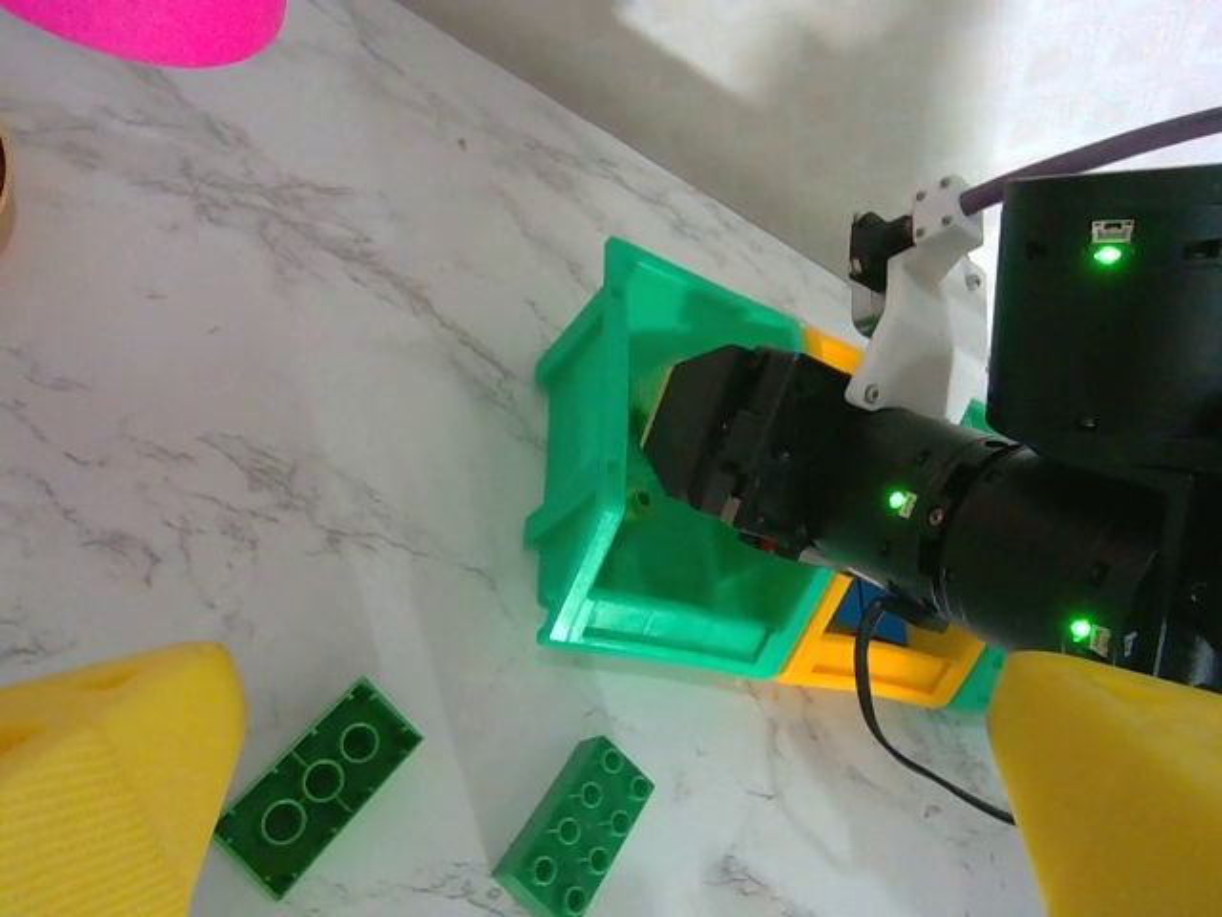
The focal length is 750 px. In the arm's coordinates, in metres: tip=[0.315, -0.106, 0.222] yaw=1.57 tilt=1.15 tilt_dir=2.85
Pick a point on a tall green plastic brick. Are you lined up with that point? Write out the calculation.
Tall green plastic brick: at (566, 849)
Going straight down, the gripper lands at: (294, 815)
Offset right in the picture ≈ 0.098 m
Offset up in the picture ≈ -0.004 m
Picture right, in the arm's axes = (cos(yaw), sin(yaw)) = (cos(1.57), sin(1.57)) = (0.001, 1.000)
Picture up, in the arm's axes = (-sin(yaw), cos(yaw)) = (-1.000, 0.001)
Move = offset right · picture right + offset up · picture up = 0.098 · (0.001, 1.000) + (-0.004) · (-1.000, 0.001) = (0.004, 0.098) m
Goal = tip + move = (0.315, -0.106) + (0.004, 0.098) = (0.319, -0.008) m
Length of the move = √(0.004² + 0.098²) = 0.098 m
Lined up (within 0.02 m)? 0.098 ≥ 0.02, so no
